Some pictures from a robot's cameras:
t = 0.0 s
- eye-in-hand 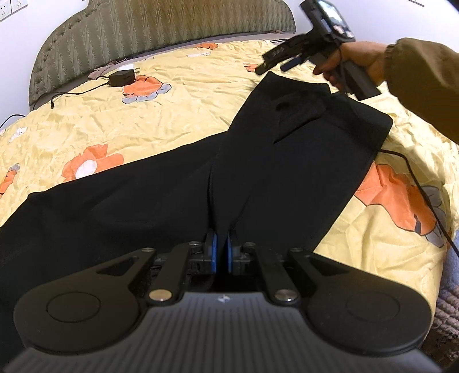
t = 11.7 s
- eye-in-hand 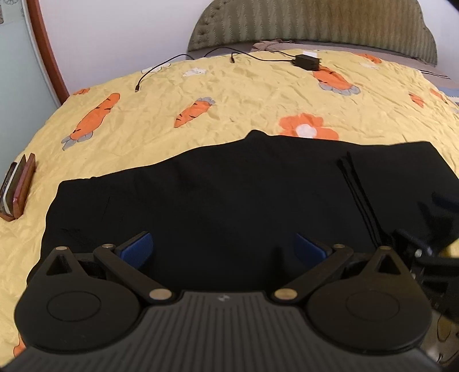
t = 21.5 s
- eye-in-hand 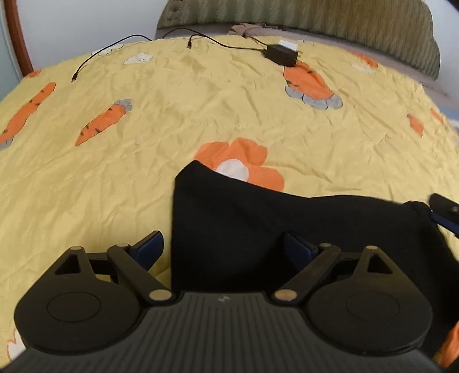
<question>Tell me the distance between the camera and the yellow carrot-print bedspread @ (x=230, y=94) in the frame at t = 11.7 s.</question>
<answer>401 mm</answer>
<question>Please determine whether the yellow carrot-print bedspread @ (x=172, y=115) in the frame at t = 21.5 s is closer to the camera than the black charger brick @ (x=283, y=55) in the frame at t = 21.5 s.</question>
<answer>Yes</answer>
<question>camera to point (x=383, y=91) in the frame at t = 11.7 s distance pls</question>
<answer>387 mm</answer>
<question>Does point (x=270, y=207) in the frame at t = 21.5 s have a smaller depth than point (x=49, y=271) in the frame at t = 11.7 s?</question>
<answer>No</answer>
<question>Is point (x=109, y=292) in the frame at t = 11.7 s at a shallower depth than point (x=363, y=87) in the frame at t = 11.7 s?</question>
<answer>Yes</answer>
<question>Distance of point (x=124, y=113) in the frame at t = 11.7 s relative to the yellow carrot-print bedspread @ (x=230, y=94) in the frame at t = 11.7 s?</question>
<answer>229 mm</answer>
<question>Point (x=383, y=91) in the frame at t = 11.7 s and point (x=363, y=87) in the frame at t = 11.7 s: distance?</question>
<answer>62 mm</answer>
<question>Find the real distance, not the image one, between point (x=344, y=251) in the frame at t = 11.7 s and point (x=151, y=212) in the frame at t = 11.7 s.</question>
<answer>180 mm</answer>
